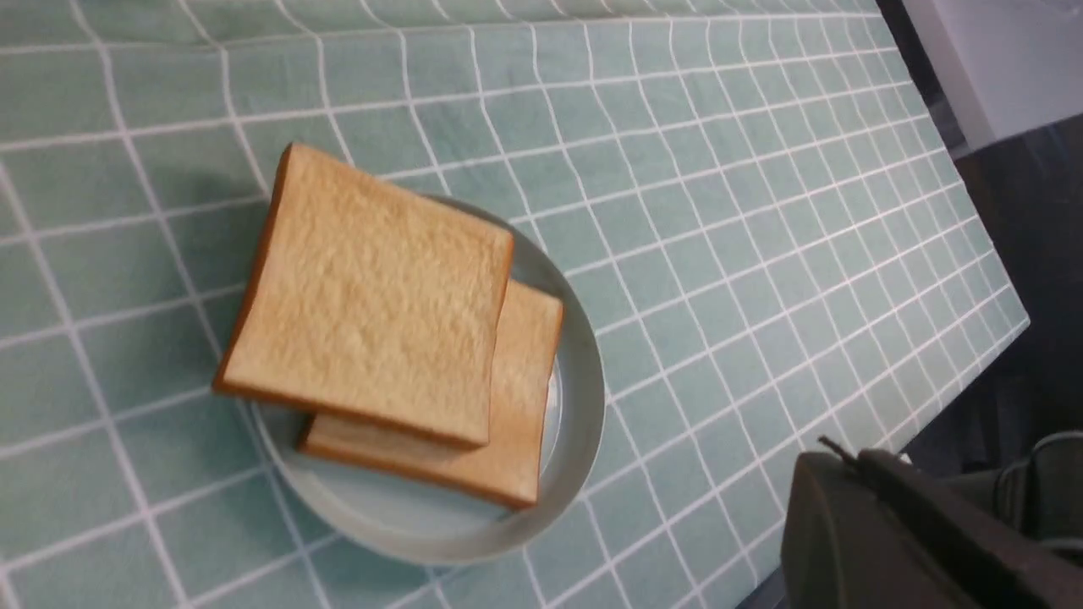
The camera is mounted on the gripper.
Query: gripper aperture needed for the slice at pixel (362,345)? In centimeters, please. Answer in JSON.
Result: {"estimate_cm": 11.2}
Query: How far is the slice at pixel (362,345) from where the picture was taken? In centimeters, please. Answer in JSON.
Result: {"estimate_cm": 32.3}
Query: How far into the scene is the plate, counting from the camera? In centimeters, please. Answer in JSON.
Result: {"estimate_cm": 34.7}
